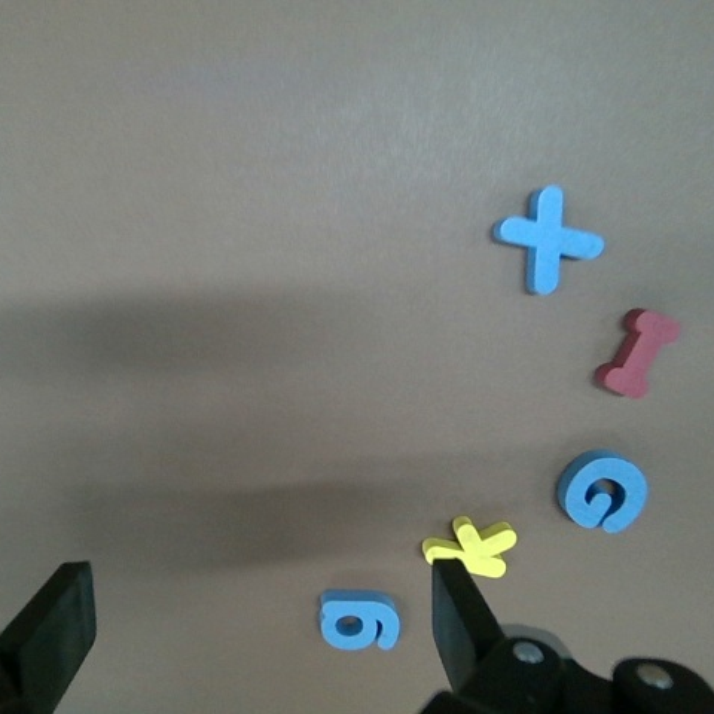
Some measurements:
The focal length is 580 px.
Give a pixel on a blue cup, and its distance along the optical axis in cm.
No blue cup in this image.

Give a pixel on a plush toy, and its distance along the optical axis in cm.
Not in the image.

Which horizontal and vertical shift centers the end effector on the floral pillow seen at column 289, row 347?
Not in view.

